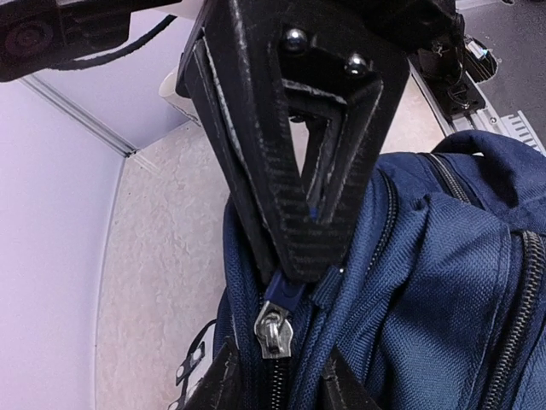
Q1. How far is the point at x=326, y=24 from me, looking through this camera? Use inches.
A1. Seen from the camera, the point at x=326, y=24 lies at a depth of 2.8 inches.

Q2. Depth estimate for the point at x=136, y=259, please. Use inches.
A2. In camera coordinates, the point at x=136, y=259 has a depth of 21.7 inches.

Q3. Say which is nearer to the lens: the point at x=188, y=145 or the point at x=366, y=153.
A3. Between the point at x=188, y=145 and the point at x=366, y=153, the one more in the foreground is the point at x=366, y=153.

